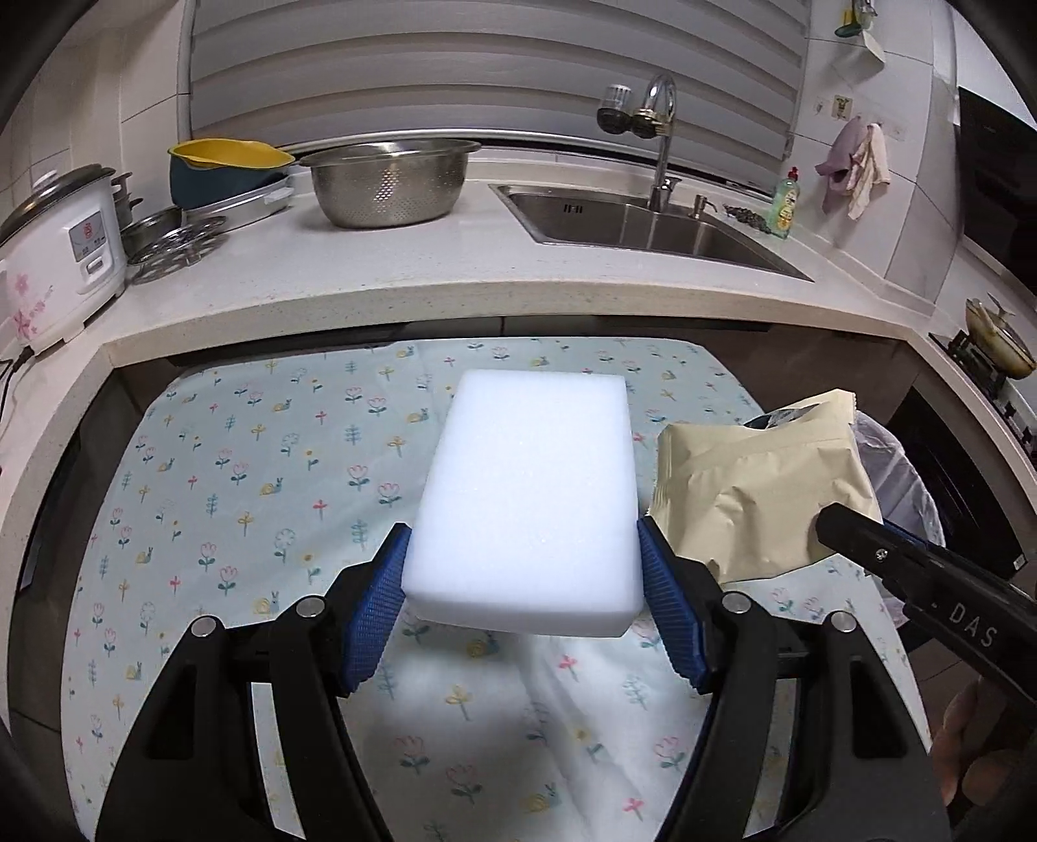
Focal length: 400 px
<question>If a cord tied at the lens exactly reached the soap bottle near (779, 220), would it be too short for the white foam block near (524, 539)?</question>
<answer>no</answer>
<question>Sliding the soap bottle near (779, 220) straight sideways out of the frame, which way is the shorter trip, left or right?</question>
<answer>right</answer>
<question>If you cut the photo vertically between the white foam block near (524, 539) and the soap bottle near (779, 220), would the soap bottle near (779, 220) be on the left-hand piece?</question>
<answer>no</answer>
